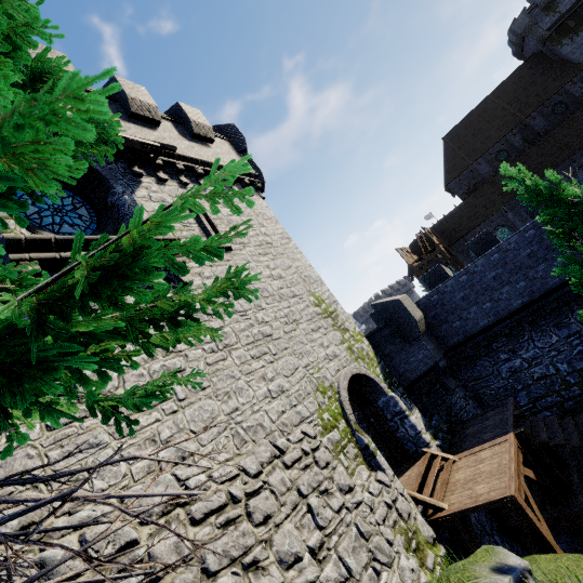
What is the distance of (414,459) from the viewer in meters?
12.7

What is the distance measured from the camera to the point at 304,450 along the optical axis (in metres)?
8.50

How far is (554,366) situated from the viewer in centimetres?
1518

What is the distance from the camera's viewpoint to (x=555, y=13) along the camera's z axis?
34047mm

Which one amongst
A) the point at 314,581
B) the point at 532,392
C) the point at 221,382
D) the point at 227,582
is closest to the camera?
the point at 227,582

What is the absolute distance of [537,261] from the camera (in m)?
14.6

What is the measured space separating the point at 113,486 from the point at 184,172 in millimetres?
11009

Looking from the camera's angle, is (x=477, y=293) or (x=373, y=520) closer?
(x=373, y=520)

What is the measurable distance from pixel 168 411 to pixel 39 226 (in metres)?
5.77

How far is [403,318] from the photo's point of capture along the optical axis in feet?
50.5

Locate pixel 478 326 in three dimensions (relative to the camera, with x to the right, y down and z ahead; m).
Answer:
(8.24, 1.50, 15.94)

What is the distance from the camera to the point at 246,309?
417 inches

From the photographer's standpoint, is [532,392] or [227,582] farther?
[532,392]

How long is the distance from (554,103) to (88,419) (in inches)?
1844

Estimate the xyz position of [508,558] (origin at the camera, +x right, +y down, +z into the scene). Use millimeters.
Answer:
(2365, 2919, 4045)

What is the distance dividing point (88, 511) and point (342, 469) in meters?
5.94

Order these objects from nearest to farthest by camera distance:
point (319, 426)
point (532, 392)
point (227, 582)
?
point (227, 582)
point (319, 426)
point (532, 392)

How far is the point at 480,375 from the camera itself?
16635 mm

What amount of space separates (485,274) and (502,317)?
6.43ft

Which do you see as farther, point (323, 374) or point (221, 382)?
point (323, 374)

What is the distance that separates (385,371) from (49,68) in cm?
1399

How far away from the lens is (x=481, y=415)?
14.1 meters

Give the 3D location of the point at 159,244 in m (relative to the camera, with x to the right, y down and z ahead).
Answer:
(-0.51, -0.18, 1.30)
